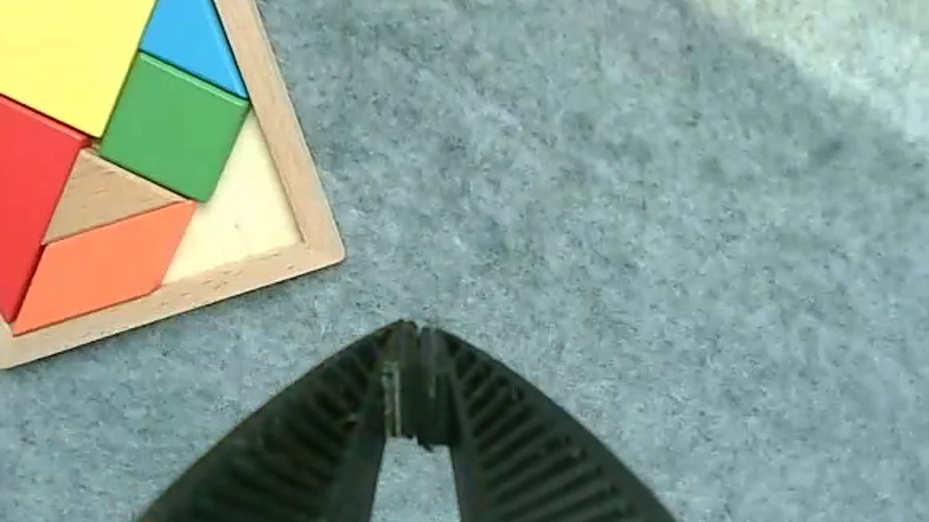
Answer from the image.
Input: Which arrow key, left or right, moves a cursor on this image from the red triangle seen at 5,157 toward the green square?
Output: right
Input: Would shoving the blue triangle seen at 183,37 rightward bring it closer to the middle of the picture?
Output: yes
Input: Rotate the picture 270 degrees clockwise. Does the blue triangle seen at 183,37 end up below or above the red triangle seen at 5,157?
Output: above
